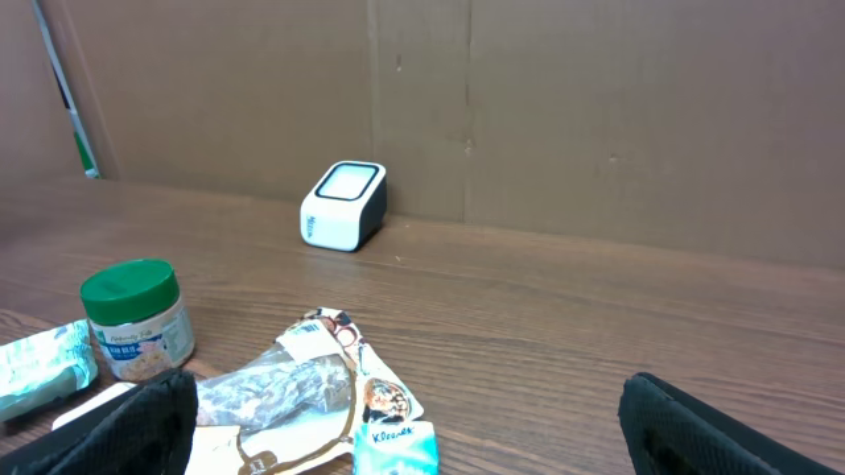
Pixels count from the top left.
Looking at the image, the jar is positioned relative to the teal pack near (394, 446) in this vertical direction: up.
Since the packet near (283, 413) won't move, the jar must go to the right in the image to meet it.
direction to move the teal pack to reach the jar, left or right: left
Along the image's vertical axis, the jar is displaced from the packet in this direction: up.
